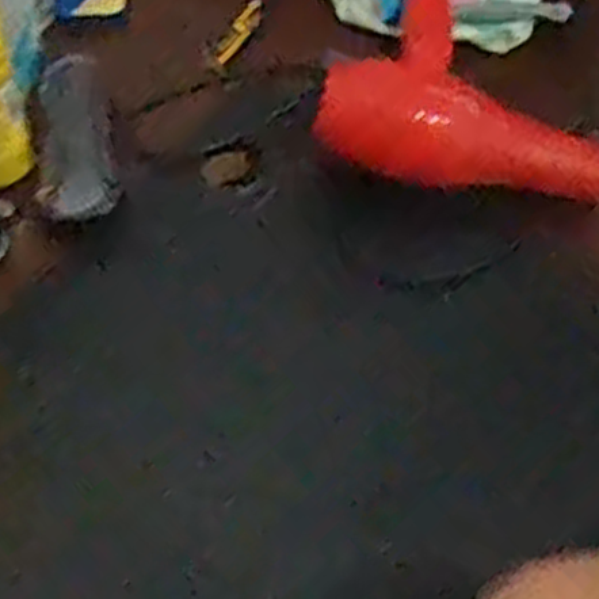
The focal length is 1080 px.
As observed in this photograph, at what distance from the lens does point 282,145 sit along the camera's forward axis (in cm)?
81.4

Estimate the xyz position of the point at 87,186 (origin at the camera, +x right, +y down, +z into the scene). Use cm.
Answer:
(-15.5, -8.3, 80.2)

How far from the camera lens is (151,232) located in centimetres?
81.7

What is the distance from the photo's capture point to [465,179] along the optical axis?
0.751 meters

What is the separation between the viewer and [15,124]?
0.768 meters

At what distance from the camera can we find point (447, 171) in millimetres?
752

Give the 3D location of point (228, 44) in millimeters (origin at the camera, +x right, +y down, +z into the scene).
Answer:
(-58, -207, 874)

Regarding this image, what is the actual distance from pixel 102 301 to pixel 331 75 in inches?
9.44

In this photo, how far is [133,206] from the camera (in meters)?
0.810

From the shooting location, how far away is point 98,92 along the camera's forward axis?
0.841 meters

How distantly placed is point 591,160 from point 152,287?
0.343m

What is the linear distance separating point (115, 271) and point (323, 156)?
0.581 ft

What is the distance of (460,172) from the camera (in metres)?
0.749

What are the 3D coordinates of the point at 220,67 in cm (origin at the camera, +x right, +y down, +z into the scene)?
(-6.3, -18.6, 86.2)

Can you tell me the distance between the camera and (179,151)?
2.687ft

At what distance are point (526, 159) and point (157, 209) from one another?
0.905 ft

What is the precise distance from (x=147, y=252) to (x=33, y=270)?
0.082 metres

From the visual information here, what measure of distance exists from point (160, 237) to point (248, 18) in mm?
208
